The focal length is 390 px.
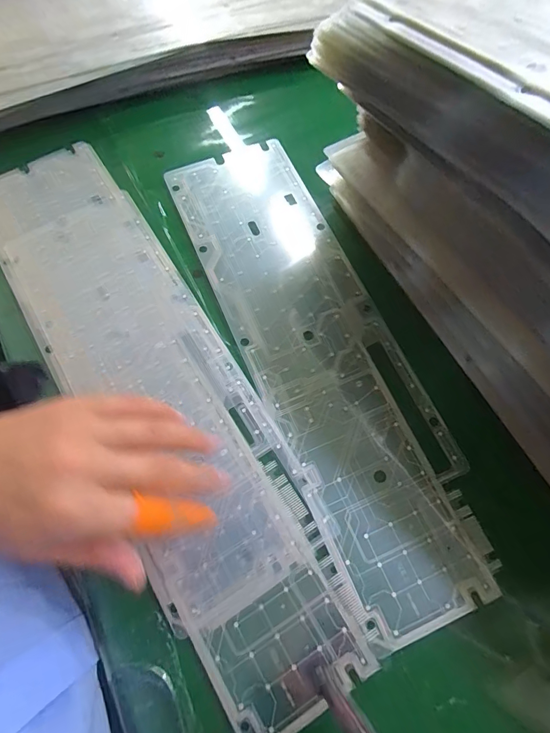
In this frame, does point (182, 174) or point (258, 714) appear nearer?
point (258, 714)

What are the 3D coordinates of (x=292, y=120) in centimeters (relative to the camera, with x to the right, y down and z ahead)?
(1.7, -26.5, 42.0)

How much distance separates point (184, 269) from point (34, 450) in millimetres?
202

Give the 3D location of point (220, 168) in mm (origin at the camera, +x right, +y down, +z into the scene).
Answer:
(-55, -191, 371)

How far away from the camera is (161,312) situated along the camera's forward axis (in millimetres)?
313

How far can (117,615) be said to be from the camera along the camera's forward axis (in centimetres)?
24.1

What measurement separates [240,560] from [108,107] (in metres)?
0.456

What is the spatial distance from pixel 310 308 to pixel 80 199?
238 millimetres

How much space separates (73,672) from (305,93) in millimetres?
529

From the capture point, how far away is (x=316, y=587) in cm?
25.3

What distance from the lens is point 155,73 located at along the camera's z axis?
39.0cm

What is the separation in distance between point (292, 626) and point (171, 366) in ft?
0.647

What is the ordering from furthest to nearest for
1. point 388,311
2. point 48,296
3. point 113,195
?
point 388,311, point 113,195, point 48,296

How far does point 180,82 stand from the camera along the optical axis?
1.322 ft

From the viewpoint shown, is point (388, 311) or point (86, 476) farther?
point (388, 311)

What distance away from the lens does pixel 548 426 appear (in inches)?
10.43

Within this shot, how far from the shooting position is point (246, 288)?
32.6 cm

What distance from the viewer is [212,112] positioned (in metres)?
0.439

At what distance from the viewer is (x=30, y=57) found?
1.163 feet

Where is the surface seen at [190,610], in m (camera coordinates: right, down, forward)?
(-0.056, 0.157, 0.243)

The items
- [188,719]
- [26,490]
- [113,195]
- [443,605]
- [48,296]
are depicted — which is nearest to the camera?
[26,490]

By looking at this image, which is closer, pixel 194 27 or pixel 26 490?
pixel 26 490

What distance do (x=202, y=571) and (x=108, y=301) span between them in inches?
8.68
